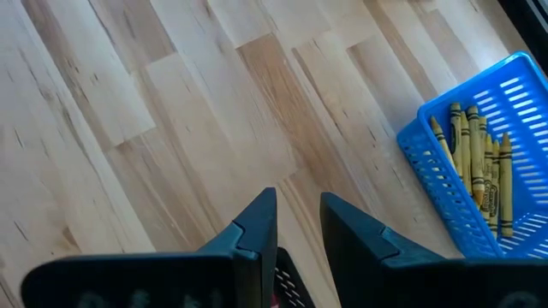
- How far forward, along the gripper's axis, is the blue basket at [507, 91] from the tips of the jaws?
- I'd say 0.144 meters.
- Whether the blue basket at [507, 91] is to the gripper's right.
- yes
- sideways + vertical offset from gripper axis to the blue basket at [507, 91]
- It's 0.185 meters right and 0.024 meters up in the gripper's frame.
